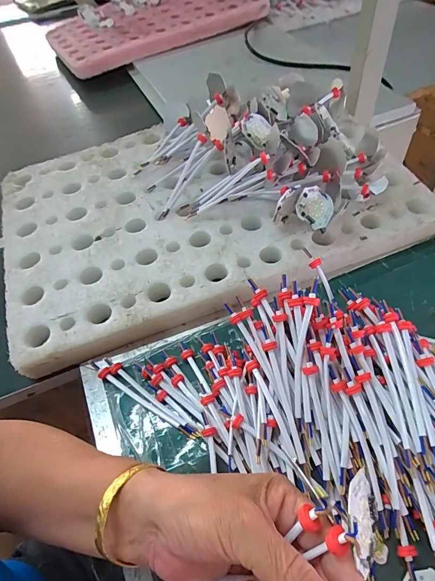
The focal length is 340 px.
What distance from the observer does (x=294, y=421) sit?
28.8cm

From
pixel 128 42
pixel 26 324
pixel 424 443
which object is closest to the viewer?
pixel 424 443

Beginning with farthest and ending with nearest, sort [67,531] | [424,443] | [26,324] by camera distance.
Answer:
[26,324], [424,443], [67,531]

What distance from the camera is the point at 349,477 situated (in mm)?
260

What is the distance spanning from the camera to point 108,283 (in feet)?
1.355

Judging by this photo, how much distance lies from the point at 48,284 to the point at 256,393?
0.918 ft

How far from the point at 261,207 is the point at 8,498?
0.398 metres

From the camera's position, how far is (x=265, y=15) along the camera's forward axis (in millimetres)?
1007

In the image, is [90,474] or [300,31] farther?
[300,31]

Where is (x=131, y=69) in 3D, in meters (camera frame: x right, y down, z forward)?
(-0.211, -0.542, 0.931)

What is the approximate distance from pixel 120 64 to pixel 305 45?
1.646ft

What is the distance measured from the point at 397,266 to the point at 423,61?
0.603 meters

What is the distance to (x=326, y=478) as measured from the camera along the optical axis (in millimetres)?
263

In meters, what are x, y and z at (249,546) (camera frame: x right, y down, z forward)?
(0.015, 0.123, 0.152)

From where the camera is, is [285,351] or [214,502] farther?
[285,351]

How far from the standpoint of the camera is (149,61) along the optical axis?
930mm

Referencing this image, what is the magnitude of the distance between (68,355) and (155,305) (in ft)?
0.349

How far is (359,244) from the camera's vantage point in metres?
0.415

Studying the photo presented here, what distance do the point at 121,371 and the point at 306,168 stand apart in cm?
33.2

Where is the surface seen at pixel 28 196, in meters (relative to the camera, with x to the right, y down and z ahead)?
(-0.278, -0.134, 0.539)

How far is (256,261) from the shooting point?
1.358 feet

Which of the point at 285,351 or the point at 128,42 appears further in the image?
the point at 128,42

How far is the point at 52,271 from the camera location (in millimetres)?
437
